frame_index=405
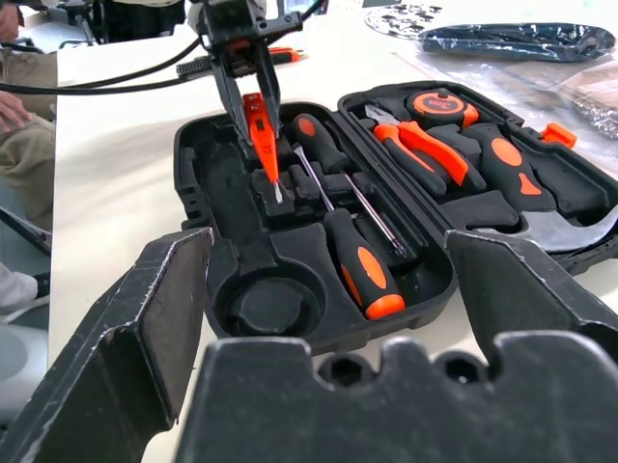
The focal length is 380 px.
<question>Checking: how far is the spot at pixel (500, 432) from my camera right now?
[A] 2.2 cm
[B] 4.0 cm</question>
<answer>B</answer>
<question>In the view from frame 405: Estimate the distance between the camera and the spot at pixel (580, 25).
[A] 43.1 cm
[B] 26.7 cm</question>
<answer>A</answer>
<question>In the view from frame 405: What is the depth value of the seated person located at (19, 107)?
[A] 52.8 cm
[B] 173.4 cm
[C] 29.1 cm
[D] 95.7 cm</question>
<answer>D</answer>
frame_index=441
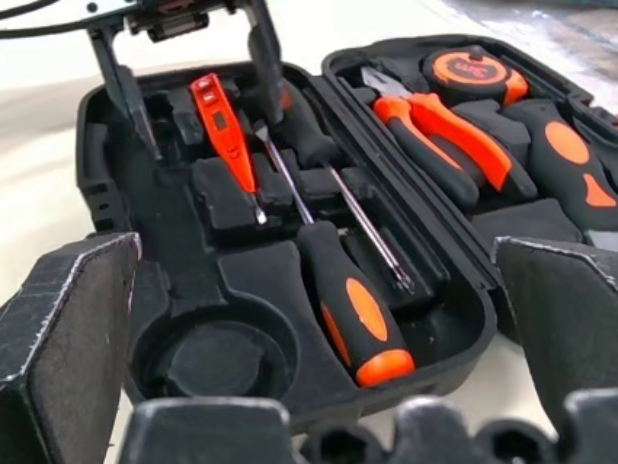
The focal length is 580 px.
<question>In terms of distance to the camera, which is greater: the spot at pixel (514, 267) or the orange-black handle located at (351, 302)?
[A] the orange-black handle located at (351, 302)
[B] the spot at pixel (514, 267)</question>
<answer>A</answer>
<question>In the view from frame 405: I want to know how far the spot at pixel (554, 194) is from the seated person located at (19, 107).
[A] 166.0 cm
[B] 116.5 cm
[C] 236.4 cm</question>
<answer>B</answer>
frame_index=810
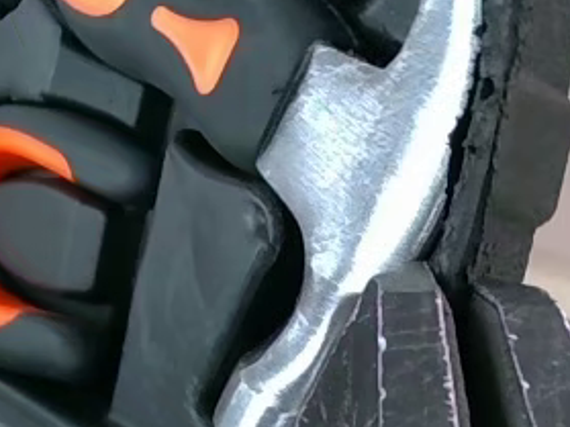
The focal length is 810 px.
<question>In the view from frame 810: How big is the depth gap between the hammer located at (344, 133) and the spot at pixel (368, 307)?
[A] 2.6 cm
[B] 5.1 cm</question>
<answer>A</answer>
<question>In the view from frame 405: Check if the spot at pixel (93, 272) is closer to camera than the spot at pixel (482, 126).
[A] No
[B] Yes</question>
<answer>B</answer>
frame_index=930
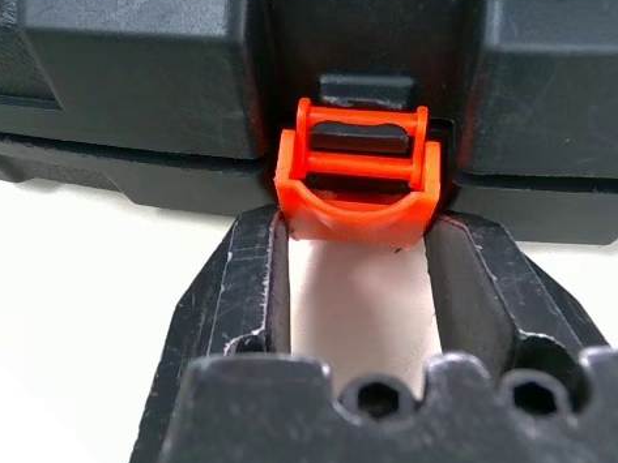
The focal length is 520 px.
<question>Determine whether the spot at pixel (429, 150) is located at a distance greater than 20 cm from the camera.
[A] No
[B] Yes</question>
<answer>A</answer>
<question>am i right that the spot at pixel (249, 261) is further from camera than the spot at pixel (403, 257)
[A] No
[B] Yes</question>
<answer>A</answer>
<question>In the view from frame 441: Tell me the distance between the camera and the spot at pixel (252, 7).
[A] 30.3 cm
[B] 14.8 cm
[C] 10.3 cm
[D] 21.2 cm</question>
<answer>A</answer>
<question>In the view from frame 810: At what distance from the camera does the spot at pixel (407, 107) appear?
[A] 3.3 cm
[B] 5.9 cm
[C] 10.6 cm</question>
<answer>C</answer>
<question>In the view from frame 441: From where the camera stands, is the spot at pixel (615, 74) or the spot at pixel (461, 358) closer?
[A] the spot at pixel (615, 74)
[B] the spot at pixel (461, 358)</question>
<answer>B</answer>
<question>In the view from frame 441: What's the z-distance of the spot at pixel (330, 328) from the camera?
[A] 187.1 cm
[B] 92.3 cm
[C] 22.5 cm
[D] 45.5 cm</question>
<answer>C</answer>
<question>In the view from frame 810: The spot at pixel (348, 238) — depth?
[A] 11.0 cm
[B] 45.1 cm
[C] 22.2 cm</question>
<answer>A</answer>
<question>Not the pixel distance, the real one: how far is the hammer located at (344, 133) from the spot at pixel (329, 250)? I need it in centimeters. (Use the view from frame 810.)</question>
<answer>1.6 cm.</answer>
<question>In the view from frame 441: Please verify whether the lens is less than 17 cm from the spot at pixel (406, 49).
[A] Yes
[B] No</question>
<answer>B</answer>
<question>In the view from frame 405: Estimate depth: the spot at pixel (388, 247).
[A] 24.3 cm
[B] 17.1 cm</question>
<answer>A</answer>
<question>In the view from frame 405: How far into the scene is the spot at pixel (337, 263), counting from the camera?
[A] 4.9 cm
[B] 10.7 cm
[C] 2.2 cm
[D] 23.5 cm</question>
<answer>D</answer>
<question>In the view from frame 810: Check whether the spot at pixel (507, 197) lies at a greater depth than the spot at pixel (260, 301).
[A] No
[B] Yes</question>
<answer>A</answer>
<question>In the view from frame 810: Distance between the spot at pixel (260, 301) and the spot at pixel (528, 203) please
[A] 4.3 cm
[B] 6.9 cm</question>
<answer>A</answer>
